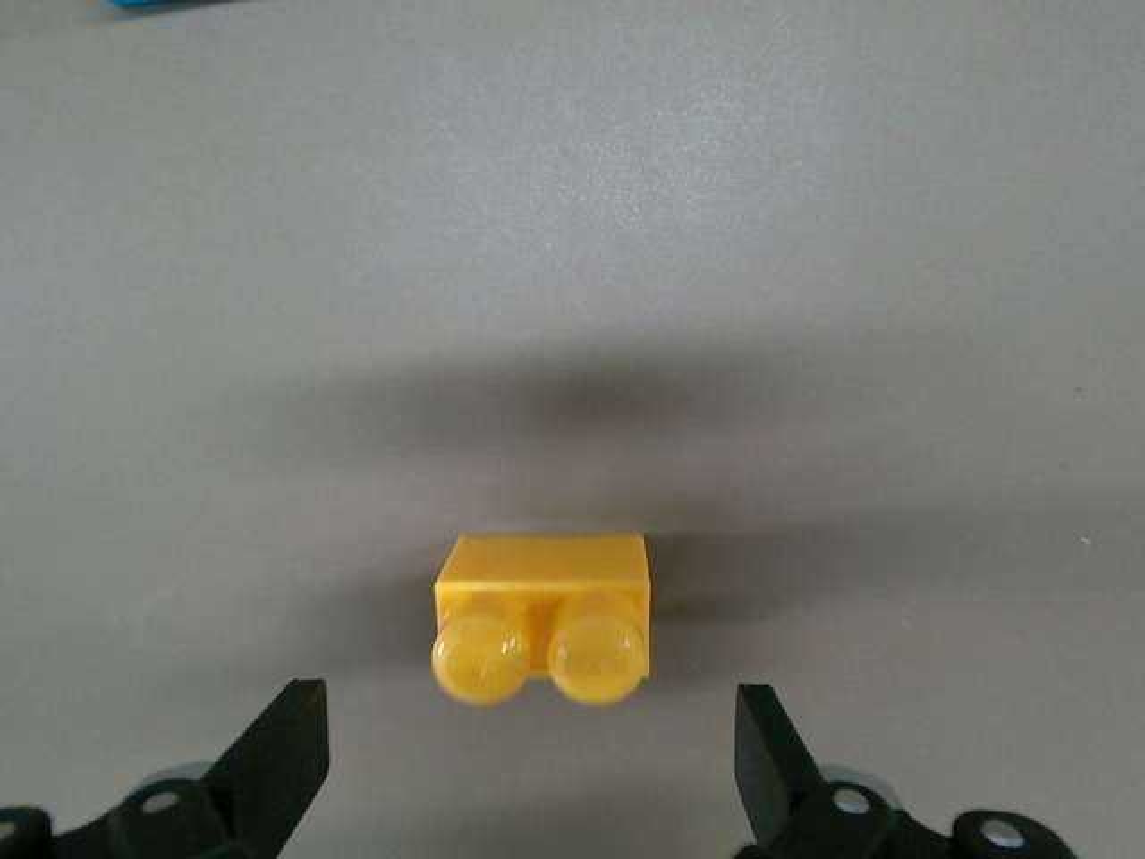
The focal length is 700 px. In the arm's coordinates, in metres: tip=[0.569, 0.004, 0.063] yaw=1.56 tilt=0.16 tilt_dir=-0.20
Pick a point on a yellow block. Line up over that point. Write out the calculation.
Yellow block: pixel (530, 607)
Going straight down, the gripper lands at: (543, 640)
Gap right in the picture ≈ -0.005 m
Gap up in the picture ≈ 0.004 m
Picture right, in the arm's axes = (cos(yaw), sin(yaw)) = (cos(1.56), sin(1.56)) = (0.011, 1.000)
Picture up, in the arm's axes = (-sin(yaw), cos(yaw)) = (-1.000, 0.011)
Move = gap right × picture right + gap up × picture up = -0.005 × (0.011, 1.000) + 0.004 × (-1.000, 0.011) = (-0.004, -0.005) m
New position = tip + move = (0.569, 0.004) + (-0.004, -0.005) = (0.565, -0.001) m
Length of the move = √((-0.004)² + (-0.005)²) = 0.006 m
Lined up already (within 0.02 m)? 0.006 < 0.02, so yes
